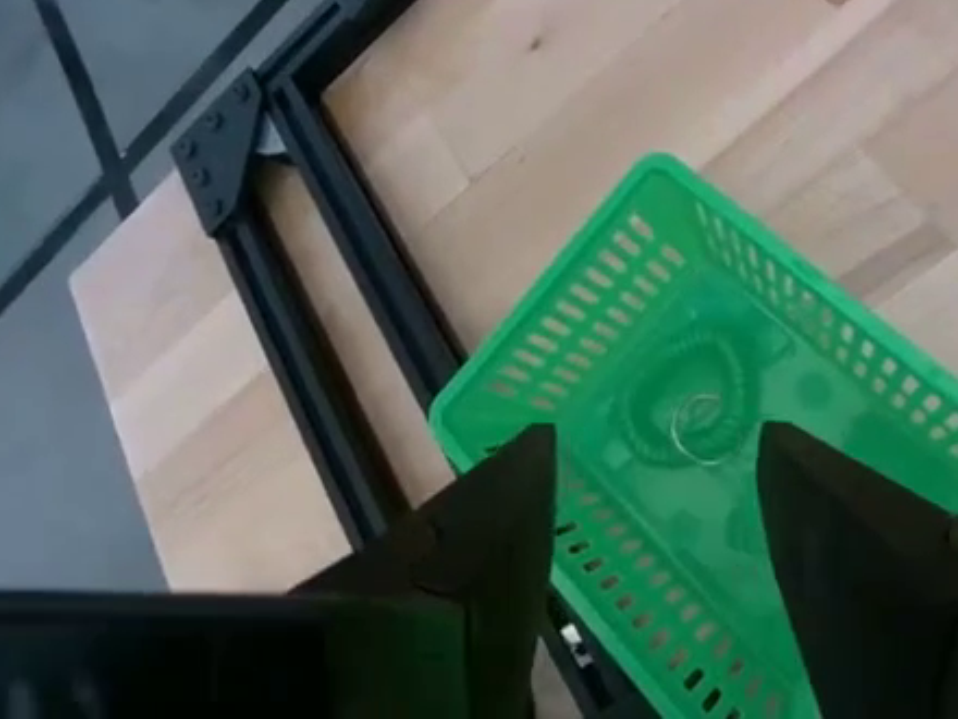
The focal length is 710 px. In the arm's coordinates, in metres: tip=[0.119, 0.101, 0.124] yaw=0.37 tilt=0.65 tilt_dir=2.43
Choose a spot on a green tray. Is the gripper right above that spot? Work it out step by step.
Green tray: at (850, 404)
Going straight down, the gripper lands at: (742, 473)
Error right in the image ≈ 0.036 m
Error up in the image ≈ 0.021 m
Image right, in the arm's axes = (cos(yaw), sin(yaw)) = (cos(0.37), sin(0.37)) = (0.932, 0.362)
Image up, in the arm's axes = (-sin(yaw), cos(yaw)) = (-0.362, 0.932)
Move = error right × image right + error up × image up = 0.036 × (0.932, 0.362) + 0.021 × (-0.362, 0.932) = (0.026, 0.033) m
Goal = tip + move = (0.119, 0.101) + (0.026, 0.033) = (0.145, 0.134) m
Distance to move = √(0.026² + 0.033²) = 0.042 m
Lined up (within 0.02 m)? 0.042 ≥ 0.02, so no
